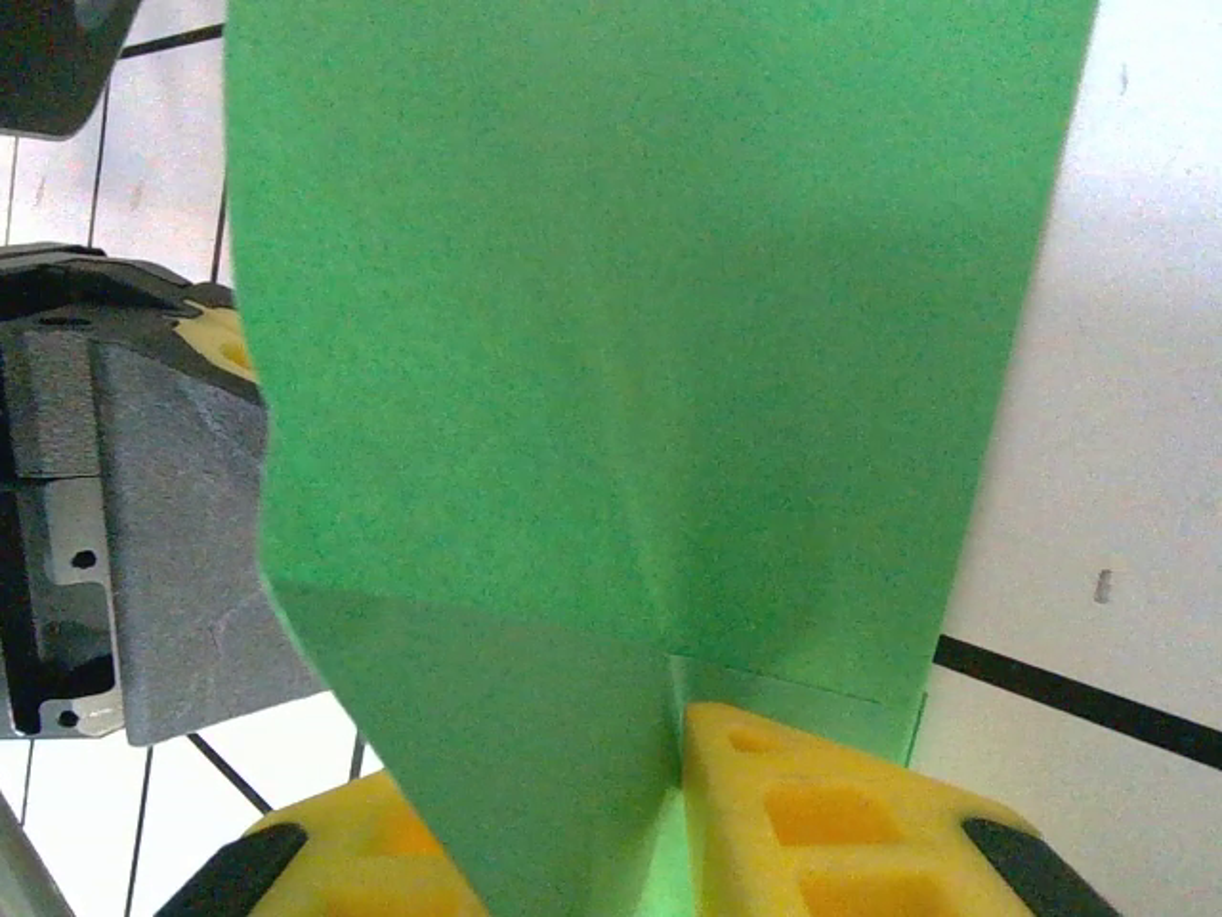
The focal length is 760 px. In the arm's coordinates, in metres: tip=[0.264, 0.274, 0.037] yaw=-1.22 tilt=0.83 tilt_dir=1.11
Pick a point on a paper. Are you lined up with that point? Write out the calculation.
Paper: at (631, 287)
Spot straight below the gripper: (627, 745)
Offset right in the picture ≈ 0.000 m
Offset up in the picture ≈ 0.059 m
Picture right, in the arm's axes = (cos(yaw), sin(yaw)) = (cos(-1.22), sin(-1.22)) = (0.344, -0.939)
Picture up, in the arm's axes = (-sin(yaw), cos(yaw)) = (0.939, 0.344)
Move = offset right * picture right + offset up * picture up = 0.000 * (0.344, -0.939) + 0.059 * (0.939, 0.344) = (0.055, 0.020) m
Target = tip + move = (0.264, 0.274) + (0.055, 0.020) = (0.319, 0.294) m
Distance to move = sqrt(0.055^2 + 0.020^2) = 0.059 m
Lined up (within 0.02 m)? 0.059 >= 0.02, so no
